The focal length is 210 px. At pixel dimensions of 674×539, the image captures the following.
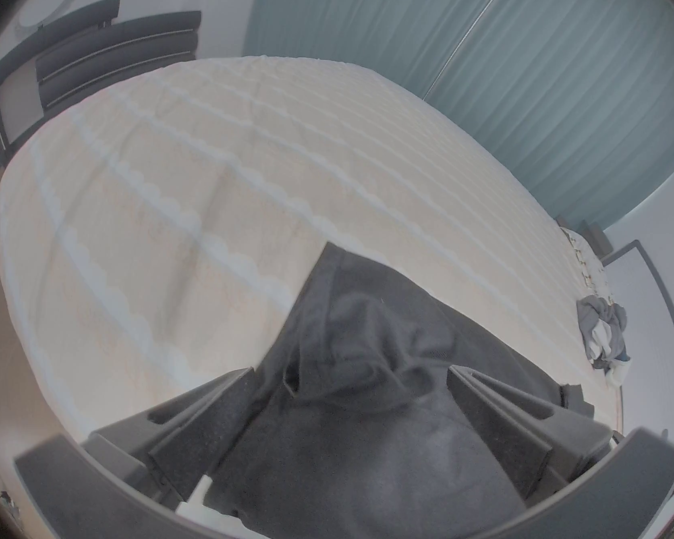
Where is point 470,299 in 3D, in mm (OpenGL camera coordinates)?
(153, -35, -212)

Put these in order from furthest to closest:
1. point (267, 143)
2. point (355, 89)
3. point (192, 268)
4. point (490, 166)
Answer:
point (490, 166) → point (355, 89) → point (267, 143) → point (192, 268)

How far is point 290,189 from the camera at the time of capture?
19.4cm

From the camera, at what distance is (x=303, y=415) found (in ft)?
0.335

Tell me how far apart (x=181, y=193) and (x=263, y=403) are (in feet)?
0.567

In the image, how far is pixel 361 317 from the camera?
136mm

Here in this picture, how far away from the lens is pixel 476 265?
0.814 ft

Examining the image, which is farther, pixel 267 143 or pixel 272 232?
pixel 267 143

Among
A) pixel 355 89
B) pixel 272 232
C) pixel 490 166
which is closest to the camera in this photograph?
pixel 272 232

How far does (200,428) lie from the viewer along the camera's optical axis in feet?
0.171

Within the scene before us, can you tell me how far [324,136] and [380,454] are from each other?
34.7 centimetres

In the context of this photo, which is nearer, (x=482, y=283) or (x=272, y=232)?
(x=272, y=232)

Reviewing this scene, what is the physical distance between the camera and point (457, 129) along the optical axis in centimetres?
76.7

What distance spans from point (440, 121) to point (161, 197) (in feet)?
3.206

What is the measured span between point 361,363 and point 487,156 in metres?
1.061

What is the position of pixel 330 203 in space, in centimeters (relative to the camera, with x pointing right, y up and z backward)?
(-0.7, 6.6, -20.4)

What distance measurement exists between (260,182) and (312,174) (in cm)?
5.9

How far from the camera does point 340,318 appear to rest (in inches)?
5.27

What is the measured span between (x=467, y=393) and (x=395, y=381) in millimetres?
62

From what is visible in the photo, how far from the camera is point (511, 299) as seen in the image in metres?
0.247

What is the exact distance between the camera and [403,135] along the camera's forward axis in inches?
15.13

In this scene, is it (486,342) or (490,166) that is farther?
(490,166)

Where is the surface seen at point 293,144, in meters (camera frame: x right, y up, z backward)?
(-0.055, 0.154, -0.232)
